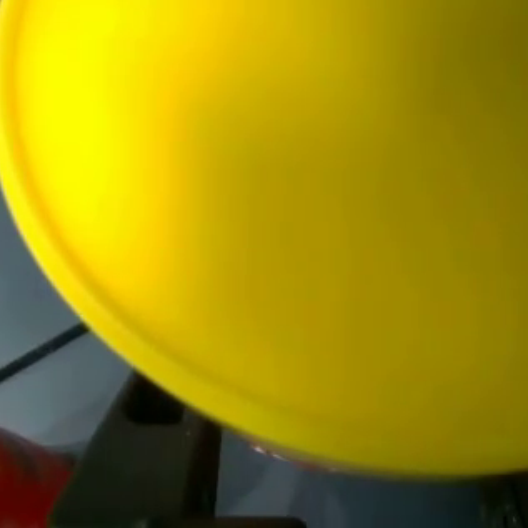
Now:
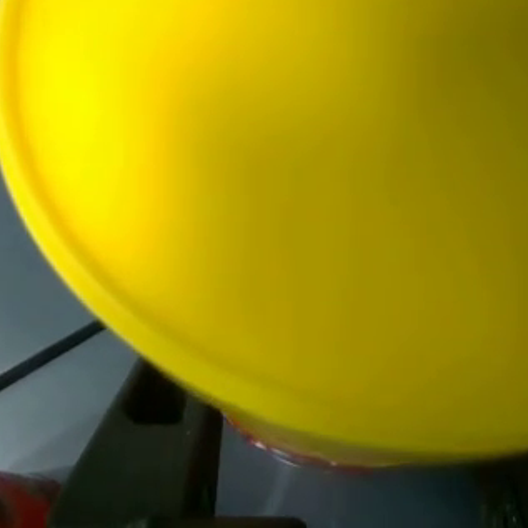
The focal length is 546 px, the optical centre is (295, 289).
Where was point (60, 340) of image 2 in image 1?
[75, 326]
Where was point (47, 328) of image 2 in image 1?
[63, 315]
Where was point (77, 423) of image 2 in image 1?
[91, 401]
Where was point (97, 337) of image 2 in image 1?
hidden
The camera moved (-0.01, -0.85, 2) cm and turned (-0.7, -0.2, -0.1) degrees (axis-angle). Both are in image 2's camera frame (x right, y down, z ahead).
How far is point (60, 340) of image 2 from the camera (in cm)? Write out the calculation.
In image 1: (75, 326)
Lens distortion: small
Without the rotation = (75, 326) rotated by (0.7, 0.2, 0.1) degrees = (77, 319)
Parallax in y = 319 - 340 = -21 px
Pixels from centre = 319 - 289 = 30 px
Depth = (focal length × move down - pixels from centre × move ahead) / parallax = (546 × (-0.85) - 30 × 2) / (-21) = (-464.1 - 60) / (-21) = -524.1 / (-21) = 25.0 cm
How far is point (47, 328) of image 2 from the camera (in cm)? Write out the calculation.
In image 1: (63, 315)
Lens distortion: small
Without the rotation = (63, 315) rotated by (0.7, 0.2, 0.1) degrees = (65, 308)
Parallax in y = 308 - 328 = -20 px
Pixels from centre = 308 - 289 = 19 px
Depth = (focal length × move down - pixels from centre × move ahead) / parallax = (546 × (-0.85) - 19 × 2) / (-20) = (-464.1 - 38) / (-20) = -502.1 / (-20) = 25.1 cm
